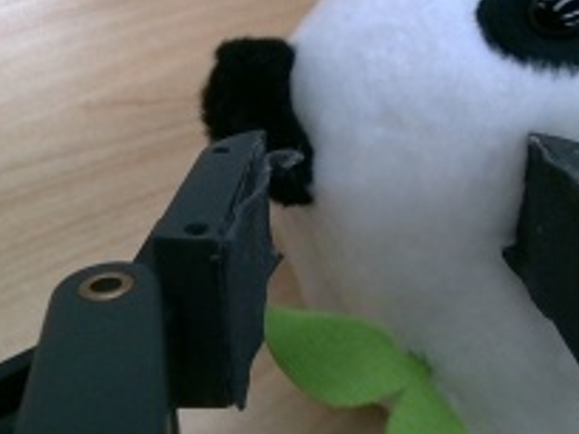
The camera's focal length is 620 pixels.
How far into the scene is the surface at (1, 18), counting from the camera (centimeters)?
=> 20.6 cm or so.
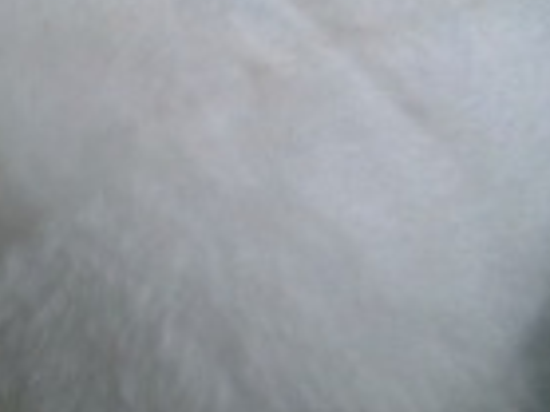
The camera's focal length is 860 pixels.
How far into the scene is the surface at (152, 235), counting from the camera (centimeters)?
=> 7.9 cm or so.
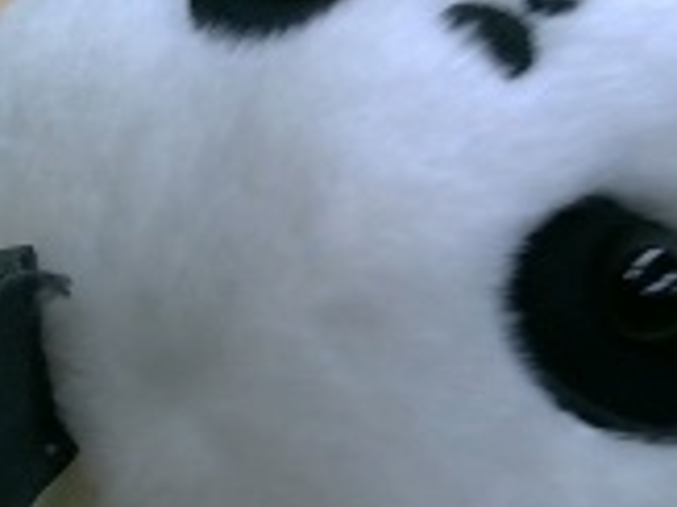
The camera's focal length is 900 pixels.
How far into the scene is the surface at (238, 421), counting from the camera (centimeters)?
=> 9.1 cm or so.
